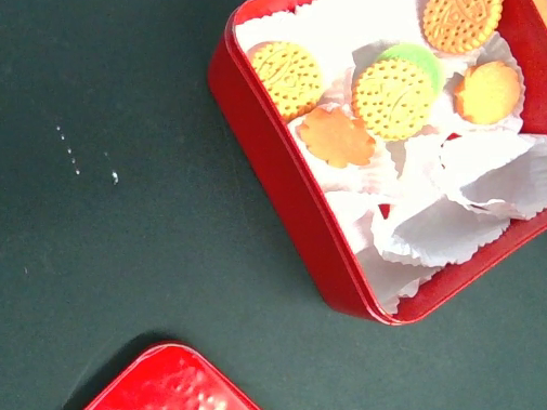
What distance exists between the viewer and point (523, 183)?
1.029ft

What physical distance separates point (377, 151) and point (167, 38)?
0.14m

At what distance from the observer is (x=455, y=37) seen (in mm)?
310

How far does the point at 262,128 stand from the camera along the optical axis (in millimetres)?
245

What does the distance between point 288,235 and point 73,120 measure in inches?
5.52

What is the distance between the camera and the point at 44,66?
255 millimetres

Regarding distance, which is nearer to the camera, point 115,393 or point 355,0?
point 115,393

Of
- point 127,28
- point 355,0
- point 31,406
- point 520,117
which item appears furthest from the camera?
point 520,117

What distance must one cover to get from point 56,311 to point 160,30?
171 millimetres

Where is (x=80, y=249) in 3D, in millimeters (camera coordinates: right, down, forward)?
(-105, 24, 249)

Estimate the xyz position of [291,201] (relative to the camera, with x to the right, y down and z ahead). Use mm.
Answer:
(9, -2, 257)

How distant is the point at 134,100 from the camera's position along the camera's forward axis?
10.54 inches

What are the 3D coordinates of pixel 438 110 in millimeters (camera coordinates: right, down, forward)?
(105, -61, 311)

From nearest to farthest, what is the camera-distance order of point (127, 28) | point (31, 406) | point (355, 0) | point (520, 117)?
point (31, 406), point (127, 28), point (355, 0), point (520, 117)

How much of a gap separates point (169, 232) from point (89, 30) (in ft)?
0.41

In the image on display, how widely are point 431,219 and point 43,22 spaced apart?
25.6 cm

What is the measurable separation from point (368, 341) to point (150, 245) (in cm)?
14.5

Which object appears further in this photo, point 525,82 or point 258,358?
point 525,82

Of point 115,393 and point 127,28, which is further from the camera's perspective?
point 127,28

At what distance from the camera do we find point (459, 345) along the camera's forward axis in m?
0.31

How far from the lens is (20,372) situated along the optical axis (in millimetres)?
233

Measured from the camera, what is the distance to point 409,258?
0.28 metres

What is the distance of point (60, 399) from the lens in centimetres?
23.7
